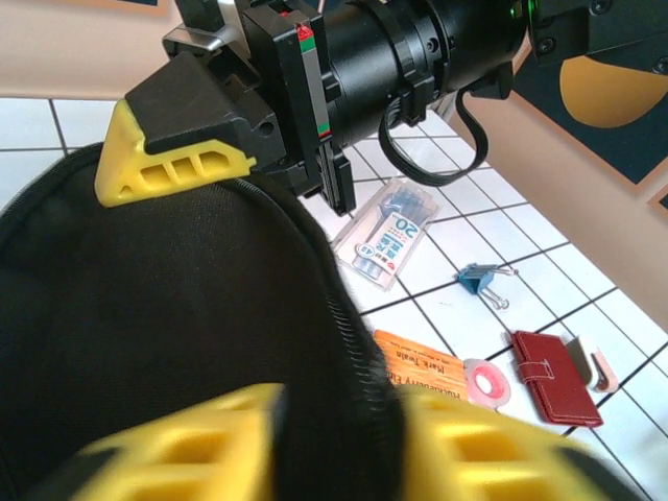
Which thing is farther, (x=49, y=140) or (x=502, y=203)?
(x=502, y=203)

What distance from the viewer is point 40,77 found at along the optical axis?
19.76 inches

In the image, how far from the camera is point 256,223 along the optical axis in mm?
152

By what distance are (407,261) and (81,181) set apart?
39.7 cm

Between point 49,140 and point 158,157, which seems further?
point 49,140

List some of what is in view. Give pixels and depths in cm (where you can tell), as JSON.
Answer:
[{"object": "pink tape roll", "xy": [487, 383], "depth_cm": 42.8}, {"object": "black student bag", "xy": [158, 314]}, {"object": "blue binder clip", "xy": [482, 283], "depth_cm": 51.9}, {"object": "orange booklet", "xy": [418, 365], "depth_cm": 38.9}, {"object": "dark-red wallet", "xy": [553, 377], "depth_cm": 44.5}, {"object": "clear packet", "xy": [388, 233]}]

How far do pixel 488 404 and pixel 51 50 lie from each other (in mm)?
637

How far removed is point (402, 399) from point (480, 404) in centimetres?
37.3

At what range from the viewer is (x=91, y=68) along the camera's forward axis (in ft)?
1.723

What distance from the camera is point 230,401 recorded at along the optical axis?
8.0 centimetres

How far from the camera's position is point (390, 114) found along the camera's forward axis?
18.2 cm

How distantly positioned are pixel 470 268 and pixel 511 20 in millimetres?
392

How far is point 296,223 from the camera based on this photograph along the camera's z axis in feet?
0.462

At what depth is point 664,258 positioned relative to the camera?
26.19 inches

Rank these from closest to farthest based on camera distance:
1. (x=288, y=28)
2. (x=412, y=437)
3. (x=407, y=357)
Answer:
1. (x=412, y=437)
2. (x=288, y=28)
3. (x=407, y=357)

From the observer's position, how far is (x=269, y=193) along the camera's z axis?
6.07 inches

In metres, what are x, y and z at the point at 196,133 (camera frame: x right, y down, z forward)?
(-0.048, -0.043, 0.147)

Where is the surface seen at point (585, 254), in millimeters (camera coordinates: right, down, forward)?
(466, 2, 755)
